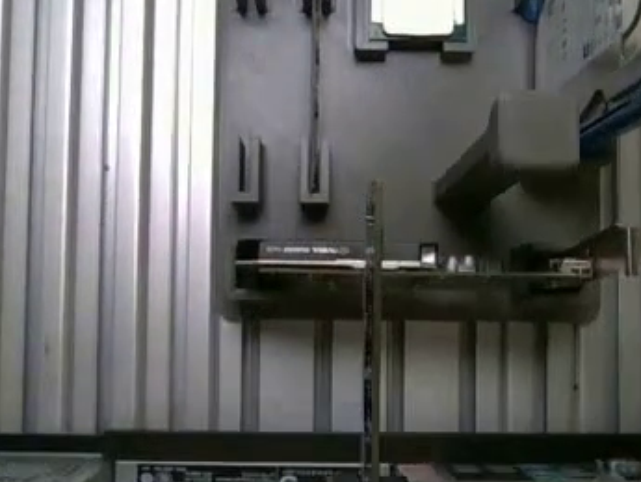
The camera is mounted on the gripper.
1. From the camera, how far is point (8, 108)? Tell me briefly.
Point (8, 108) sits 40.8 cm from the camera.
2. Tell me the distance from the camera to point (266, 129). Tell me briefly.
The distance from the camera to point (266, 129) is 40.0 cm.
3. What depth would a depth sensor at the camera report for point (2, 388)? Tell me briefly.
The camera is separated from point (2, 388) by 38.8 cm.
4. From point (8, 108), how far is point (266, 129)? Tell me briefly.
The distance of point (8, 108) from point (266, 129) is about 14.5 cm.
5. How far away does point (478, 339) sit from the point where this was shot? Use a full sentence.
The estimated depth of point (478, 339) from the camera is 39.9 cm.
6. What depth does the camera see point (65, 334) at? Tell me briefly.
The scene depth at point (65, 334) is 39.3 cm.
7. I'd like the distance from the camera to point (292, 174). Tell me briefly.
Point (292, 174) is at a depth of 39.7 cm.
